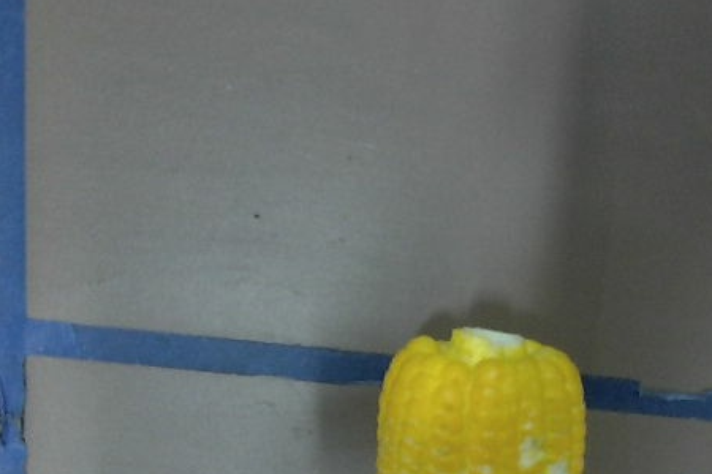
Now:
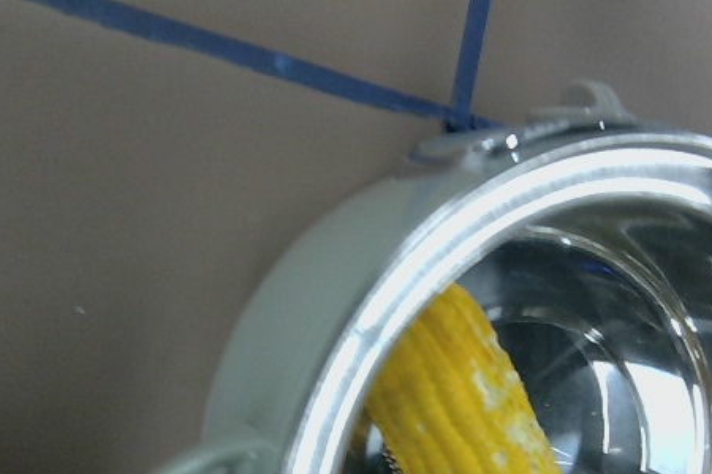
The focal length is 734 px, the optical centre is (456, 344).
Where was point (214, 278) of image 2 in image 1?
out of view
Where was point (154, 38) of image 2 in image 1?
out of view
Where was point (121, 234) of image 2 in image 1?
out of view
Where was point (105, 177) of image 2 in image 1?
out of view
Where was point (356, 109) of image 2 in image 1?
out of view
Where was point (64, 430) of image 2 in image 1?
out of view
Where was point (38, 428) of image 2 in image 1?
out of view
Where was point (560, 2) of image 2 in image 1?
out of view
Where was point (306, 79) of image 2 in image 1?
out of view
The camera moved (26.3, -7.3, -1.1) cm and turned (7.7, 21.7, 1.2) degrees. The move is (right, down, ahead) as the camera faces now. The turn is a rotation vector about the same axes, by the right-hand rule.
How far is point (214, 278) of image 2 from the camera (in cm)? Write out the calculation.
In image 1: out of view, so can't triangulate
Depth by eye ≈ 29.8 cm
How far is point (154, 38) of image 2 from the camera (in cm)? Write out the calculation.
In image 1: out of view, so can't triangulate
Depth by eye ≈ 28.3 cm
